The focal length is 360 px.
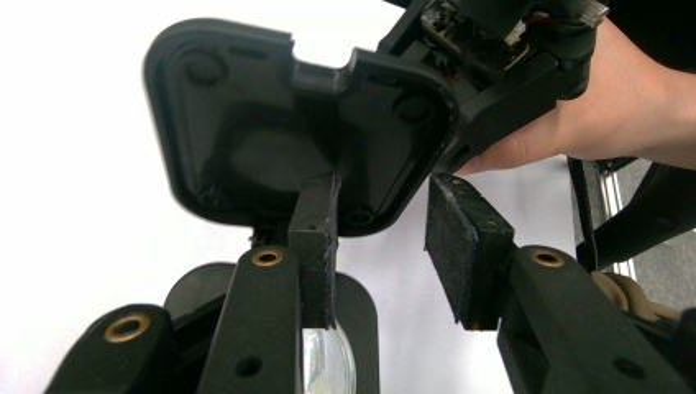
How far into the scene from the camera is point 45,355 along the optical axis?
0.166 meters

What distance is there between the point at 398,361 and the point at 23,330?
188mm

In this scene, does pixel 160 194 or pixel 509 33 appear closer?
pixel 509 33

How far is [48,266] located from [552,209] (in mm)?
331

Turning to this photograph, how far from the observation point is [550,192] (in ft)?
0.933

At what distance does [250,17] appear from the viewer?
296 millimetres

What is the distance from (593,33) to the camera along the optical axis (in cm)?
12.1

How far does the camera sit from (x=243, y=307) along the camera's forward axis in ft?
0.192

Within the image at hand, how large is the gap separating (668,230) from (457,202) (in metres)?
0.460

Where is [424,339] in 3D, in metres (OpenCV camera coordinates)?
(0.046, 0.085, 0.210)

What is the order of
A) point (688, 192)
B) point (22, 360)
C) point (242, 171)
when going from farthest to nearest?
point (688, 192), point (22, 360), point (242, 171)

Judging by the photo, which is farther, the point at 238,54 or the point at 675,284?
the point at 675,284

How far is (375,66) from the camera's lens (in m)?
0.066

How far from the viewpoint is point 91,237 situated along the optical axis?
193 mm

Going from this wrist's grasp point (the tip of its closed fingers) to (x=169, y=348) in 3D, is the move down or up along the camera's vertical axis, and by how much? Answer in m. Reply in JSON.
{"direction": "down", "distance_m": 0.019}

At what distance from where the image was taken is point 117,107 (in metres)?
0.231

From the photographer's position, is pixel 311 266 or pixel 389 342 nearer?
pixel 311 266

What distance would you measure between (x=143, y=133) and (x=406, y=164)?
0.674ft

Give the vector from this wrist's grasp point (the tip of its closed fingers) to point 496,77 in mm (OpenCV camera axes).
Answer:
(42, -48, 12)

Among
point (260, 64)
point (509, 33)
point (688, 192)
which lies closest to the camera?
point (260, 64)

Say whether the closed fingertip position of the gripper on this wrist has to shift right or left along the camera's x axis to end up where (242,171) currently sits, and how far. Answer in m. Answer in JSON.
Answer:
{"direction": "left", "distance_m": 0.037}

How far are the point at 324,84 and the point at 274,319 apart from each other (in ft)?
0.145

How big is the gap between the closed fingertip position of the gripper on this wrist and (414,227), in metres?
0.136

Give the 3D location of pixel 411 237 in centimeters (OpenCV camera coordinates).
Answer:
(4.3, 2.8, 23.9)

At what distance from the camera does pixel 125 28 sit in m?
0.261

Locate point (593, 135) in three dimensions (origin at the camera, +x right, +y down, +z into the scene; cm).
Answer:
(10.9, -2.7, 15.6)

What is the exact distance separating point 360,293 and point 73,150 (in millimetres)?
200
